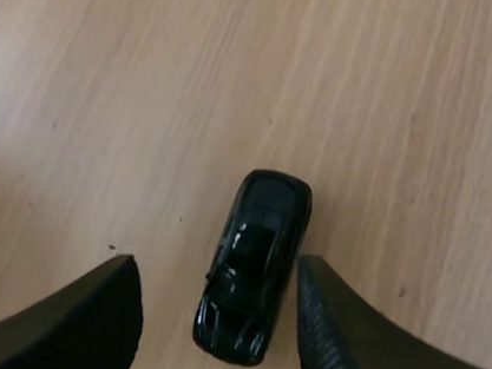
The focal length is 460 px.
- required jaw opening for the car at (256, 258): 3 centimetres.
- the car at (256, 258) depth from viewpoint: 15 centimetres.
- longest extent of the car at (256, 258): 7 centimetres.
